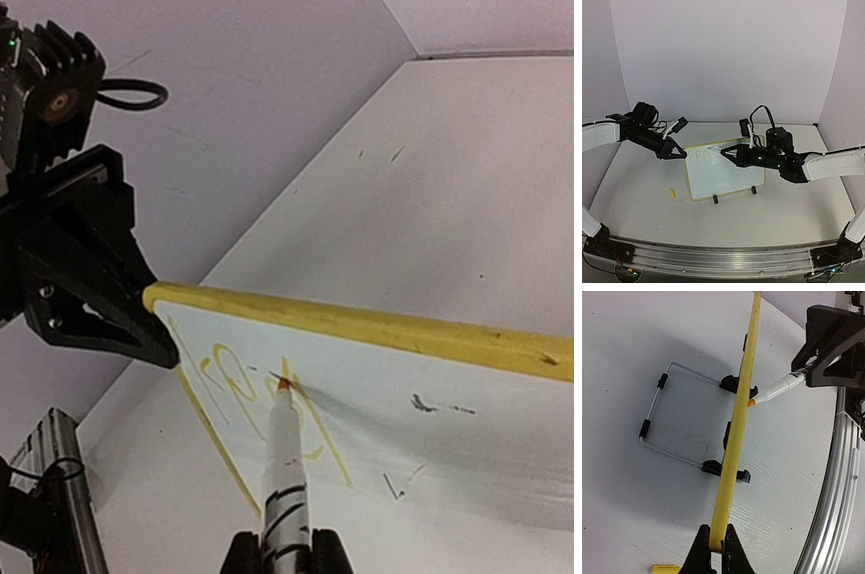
### please estimate depth for the marker near (282, 484)
Tell me briefly.
Depth: 9.4 cm.

### Which is farther from the spot the photo was taken from, the spot at pixel (563, 269) or the spot at pixel (537, 42)? Answer in a sentence.
That would be the spot at pixel (537, 42).

### Quick one: depth of the spot at pixel (45, 383)? Answer in a sentence.
The depth is 63.0 cm.

